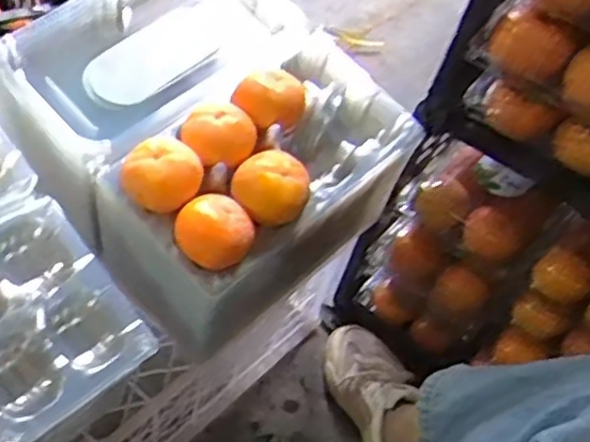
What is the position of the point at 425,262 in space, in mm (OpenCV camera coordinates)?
(139, 47, 800)

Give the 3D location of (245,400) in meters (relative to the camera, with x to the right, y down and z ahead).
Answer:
(-0.058, 0.211, 0.822)

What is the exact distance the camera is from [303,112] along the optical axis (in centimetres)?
62.4

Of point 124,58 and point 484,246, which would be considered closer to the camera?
point 124,58

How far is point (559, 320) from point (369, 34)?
0.716 meters

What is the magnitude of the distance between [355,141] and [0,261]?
32.0 cm

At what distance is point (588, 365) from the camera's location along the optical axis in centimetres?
53.9

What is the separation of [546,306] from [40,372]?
513 mm

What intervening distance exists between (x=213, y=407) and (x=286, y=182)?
0.332 m

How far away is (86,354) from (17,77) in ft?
0.819

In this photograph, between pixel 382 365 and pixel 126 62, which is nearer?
pixel 126 62

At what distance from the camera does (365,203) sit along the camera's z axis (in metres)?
0.703

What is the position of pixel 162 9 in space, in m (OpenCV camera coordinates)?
(-0.134, -0.209, 0.739)

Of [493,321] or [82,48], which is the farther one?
[493,321]

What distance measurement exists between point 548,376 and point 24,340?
385mm

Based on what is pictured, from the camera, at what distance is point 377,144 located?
0.664 metres

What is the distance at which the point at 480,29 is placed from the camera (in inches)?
23.92

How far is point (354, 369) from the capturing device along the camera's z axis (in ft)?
2.661

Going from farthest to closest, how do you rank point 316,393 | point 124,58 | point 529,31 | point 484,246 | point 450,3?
point 450,3 → point 316,393 → point 484,246 → point 124,58 → point 529,31

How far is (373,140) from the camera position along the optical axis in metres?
0.662

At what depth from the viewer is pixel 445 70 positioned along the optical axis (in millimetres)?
633

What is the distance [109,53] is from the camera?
2.101 feet

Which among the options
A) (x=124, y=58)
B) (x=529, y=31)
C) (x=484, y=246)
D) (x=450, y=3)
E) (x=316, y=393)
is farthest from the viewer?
(x=450, y=3)
